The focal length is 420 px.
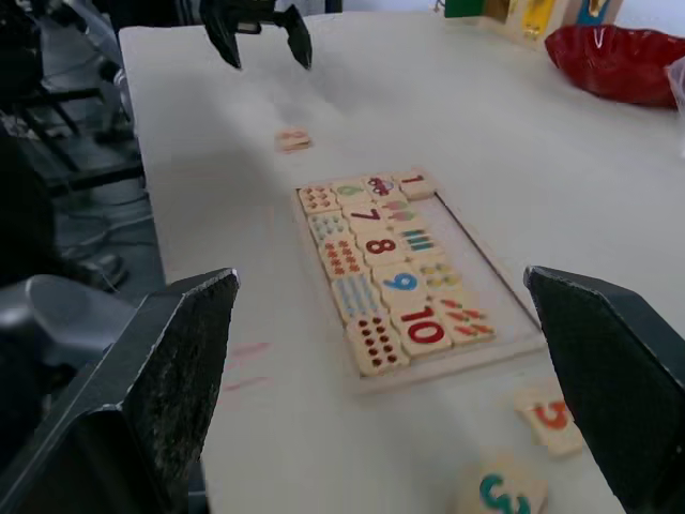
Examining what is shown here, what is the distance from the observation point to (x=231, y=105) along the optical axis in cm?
48.1

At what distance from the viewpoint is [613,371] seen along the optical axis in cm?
6.9

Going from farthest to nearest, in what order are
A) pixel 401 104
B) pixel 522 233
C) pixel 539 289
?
pixel 401 104
pixel 522 233
pixel 539 289

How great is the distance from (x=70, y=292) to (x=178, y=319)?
438mm

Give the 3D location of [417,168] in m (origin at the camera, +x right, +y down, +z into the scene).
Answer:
(0.071, -0.077, 0.380)

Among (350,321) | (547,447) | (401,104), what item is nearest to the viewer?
(547,447)

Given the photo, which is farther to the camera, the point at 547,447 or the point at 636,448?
the point at 547,447

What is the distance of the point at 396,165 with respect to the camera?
15.16 inches

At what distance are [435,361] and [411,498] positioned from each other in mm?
71

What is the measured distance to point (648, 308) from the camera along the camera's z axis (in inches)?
2.71

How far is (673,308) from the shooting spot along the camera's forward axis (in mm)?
259

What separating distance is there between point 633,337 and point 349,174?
323 mm

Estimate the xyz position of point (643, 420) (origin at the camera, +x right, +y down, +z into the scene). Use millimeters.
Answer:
(47, 26, 63)

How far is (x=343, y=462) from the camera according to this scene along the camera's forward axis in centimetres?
18.9

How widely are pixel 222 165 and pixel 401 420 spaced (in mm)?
278

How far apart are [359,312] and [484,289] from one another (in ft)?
0.28

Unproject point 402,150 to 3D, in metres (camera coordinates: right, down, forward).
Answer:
(0.062, -0.100, 0.405)

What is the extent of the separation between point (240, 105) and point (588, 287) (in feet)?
1.54

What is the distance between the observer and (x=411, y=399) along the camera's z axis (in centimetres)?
21.1

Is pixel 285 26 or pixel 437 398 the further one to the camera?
pixel 285 26

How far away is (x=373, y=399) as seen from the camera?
211 mm

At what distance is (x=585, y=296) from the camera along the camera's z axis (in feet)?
0.25

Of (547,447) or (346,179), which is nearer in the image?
(547,447)
